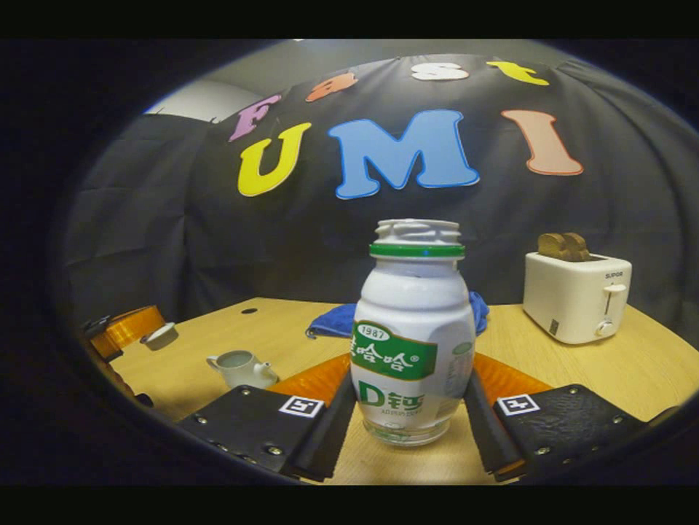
(1) Which is closer: the spot at pixel x=376, y=214, the spot at pixel x=427, y=395?
[a] the spot at pixel x=376, y=214
[b] the spot at pixel x=427, y=395
Solution: [b]
(2) From the camera, how far is the spot at pixel x=496, y=279?
[a] 0.425 m
[b] 0.815 m
Solution: [a]
(3) Do you think the spot at pixel x=460, y=134 or the spot at pixel x=325, y=205 is closer to the camera?
[a] the spot at pixel x=325, y=205
[b] the spot at pixel x=460, y=134
Solution: [b]
(4) Let me check the distance from the spot at pixel x=416, y=201 to the spot at pixel x=376, y=214.
[a] 0.042 m
[b] 0.103 m
[c] 0.066 m
Solution: [b]
